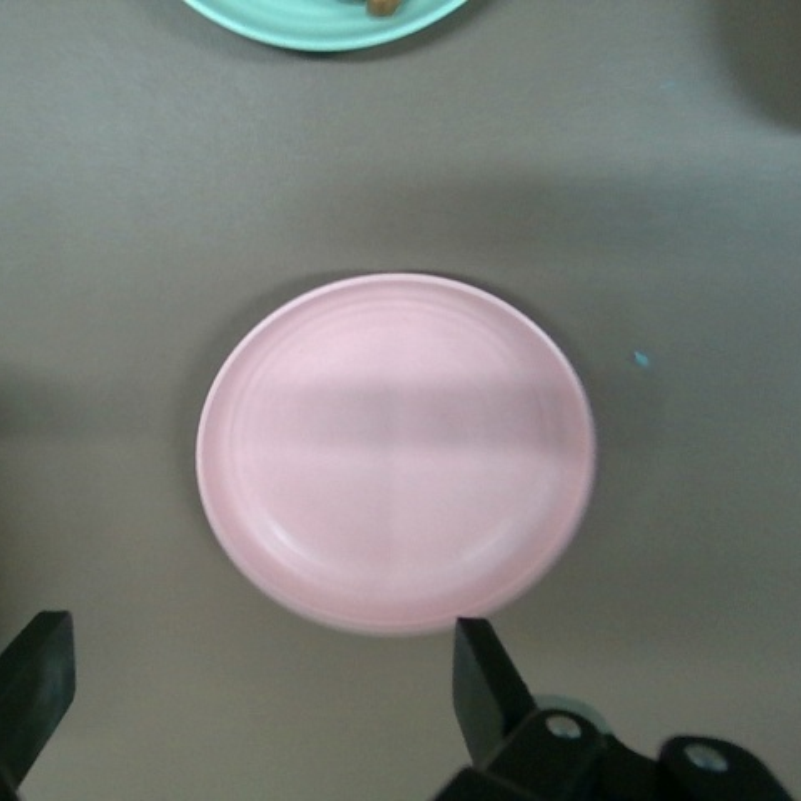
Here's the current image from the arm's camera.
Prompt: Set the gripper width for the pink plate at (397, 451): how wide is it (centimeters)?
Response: Looks like 20.7 cm.

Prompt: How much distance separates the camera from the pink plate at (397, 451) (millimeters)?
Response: The camera is 350 mm from the pink plate at (397, 451).

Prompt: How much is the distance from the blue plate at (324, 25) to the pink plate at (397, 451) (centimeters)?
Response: Roughly 20.6 cm.

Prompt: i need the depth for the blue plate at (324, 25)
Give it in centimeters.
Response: 27.3 cm, roughly.

